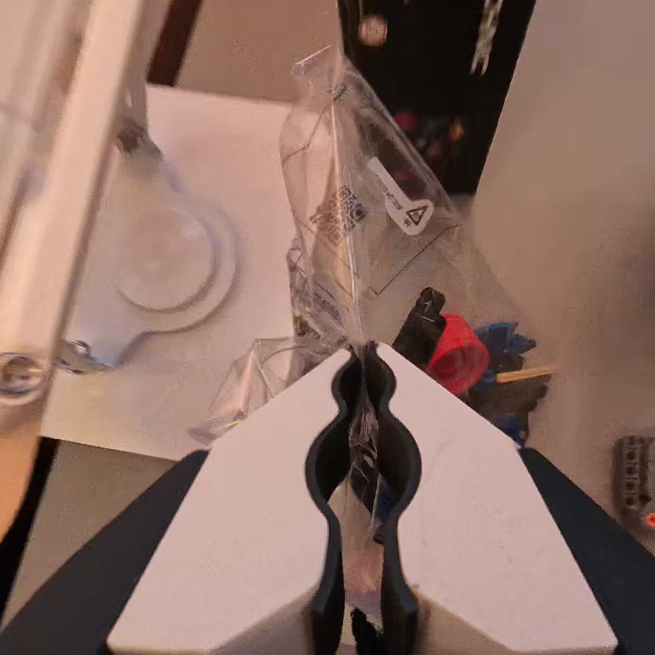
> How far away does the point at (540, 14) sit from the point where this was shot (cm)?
Depth: 36.1 cm.
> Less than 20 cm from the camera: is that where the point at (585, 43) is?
No
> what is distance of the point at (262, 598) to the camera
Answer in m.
0.065 m, roughly.
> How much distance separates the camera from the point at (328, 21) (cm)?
The camera is 37.5 cm from the point at (328, 21).
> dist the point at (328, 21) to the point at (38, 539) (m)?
Estimated: 0.364 m.
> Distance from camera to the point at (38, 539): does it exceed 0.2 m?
Yes
